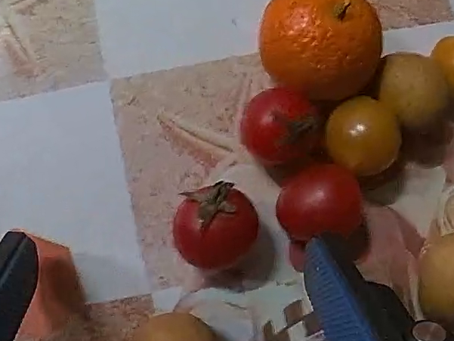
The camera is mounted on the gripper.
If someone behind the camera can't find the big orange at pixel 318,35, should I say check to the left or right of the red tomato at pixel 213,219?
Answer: right
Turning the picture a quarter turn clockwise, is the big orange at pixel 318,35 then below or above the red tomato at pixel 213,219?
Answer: below
